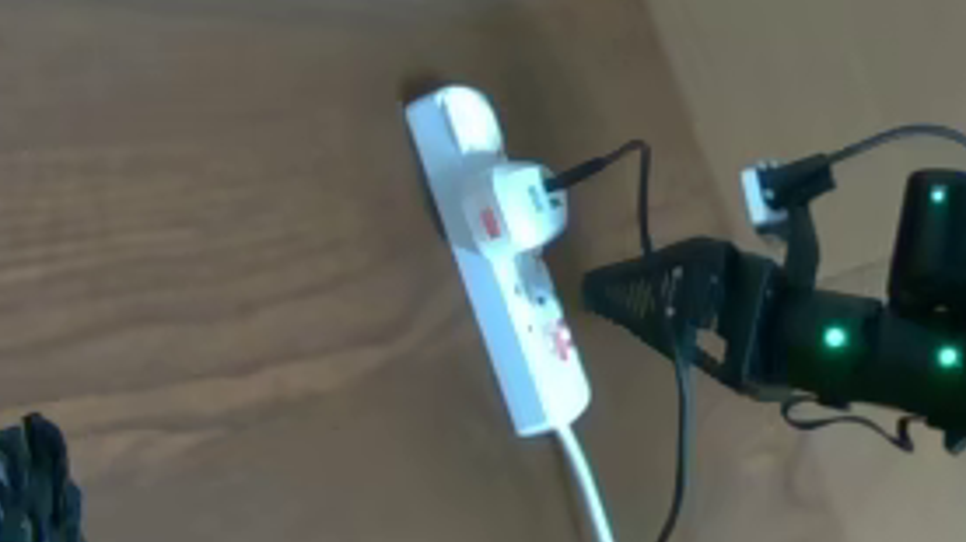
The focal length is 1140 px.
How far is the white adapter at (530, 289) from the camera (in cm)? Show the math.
Actual size ~ 20.3 cm
Endpoints: (457, 87), (576, 416)
Size in pixels = sqrt((576 - 457)**2 + (416 - 87)**2) = 350 px
Depth = focal length * actual size / size in pixels = 1140 * 20.3 / 350 = 66.1 cm
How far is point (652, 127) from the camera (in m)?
0.980
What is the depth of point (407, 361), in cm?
58.6
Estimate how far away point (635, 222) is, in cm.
88.5
